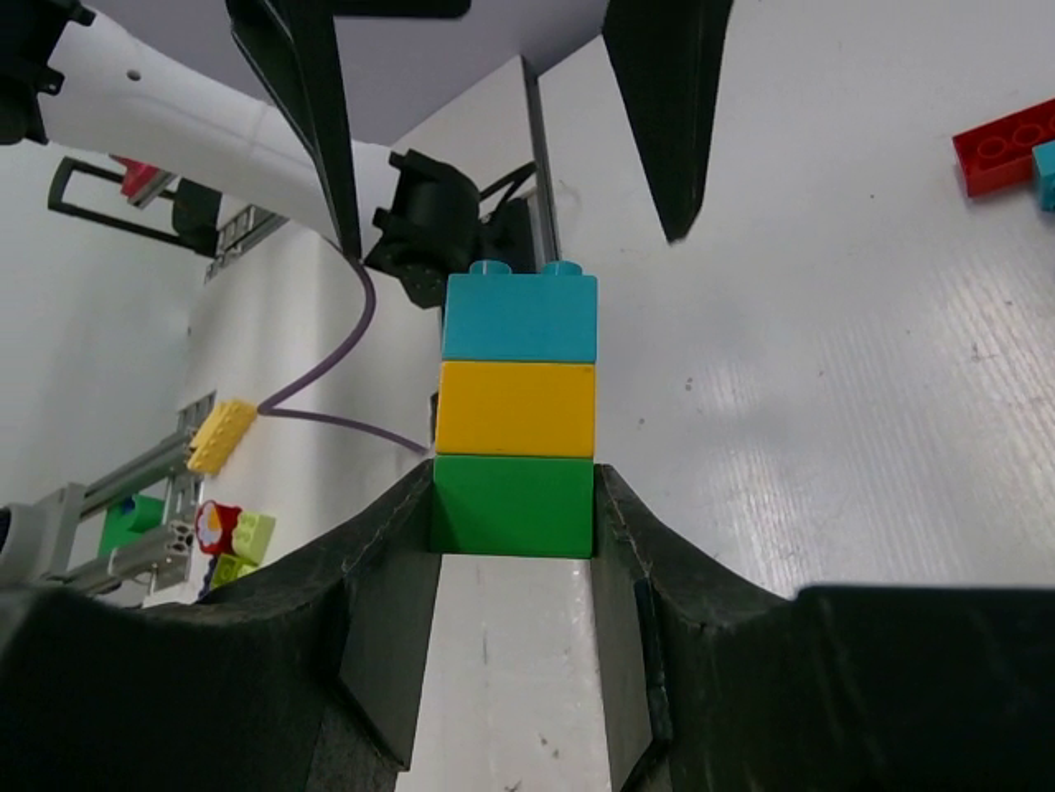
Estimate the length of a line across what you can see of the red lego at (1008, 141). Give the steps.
Real size ≈ 3.7 cm
Endpoints: (1001, 119), (1023, 181)
Apparent size = √((1023 - 1001)² + (181 - 119)²) = 66 px
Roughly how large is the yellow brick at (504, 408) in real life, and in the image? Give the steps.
Real size ≈ 3.1 cm
Endpoints: (439, 407), (594, 411)
Apparent size = √((594 - 439)² + (411 - 407)²) = 155 px
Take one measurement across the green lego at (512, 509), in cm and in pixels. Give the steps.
Real size ≈ 1.8 cm
Endpoints: (511, 554), (514, 457)
Apparent size = √((514 - 511)² + (554 - 457)²) = 97 px
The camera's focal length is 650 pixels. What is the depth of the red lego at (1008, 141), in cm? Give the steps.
Depth = focal length · real size / apparent size = 650 · 3.7 / 66 = 36.4 cm
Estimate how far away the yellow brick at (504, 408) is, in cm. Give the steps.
Depth = focal length · real size / apparent size = 650 · 3.1 / 155 = 13.0 cm
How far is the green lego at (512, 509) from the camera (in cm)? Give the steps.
Depth = focal length · real size / apparent size = 650 · 1.8 / 97 = 12.1 cm
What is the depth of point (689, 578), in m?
0.081
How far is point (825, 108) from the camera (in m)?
0.442
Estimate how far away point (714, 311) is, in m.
0.437
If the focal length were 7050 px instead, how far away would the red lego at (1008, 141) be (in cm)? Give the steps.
Depth = focal length · real size / apparent size = 7050 · 3.7 / 66 = 395.2 cm
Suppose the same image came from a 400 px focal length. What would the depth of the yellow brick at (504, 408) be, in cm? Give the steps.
Depth = focal length · real size / apparent size = 400 · 3.1 / 155 = 8.0 cm
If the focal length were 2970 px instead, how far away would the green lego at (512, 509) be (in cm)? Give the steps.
Depth = focal length · real size / apparent size = 2970 · 1.8 / 97 = 55.1 cm
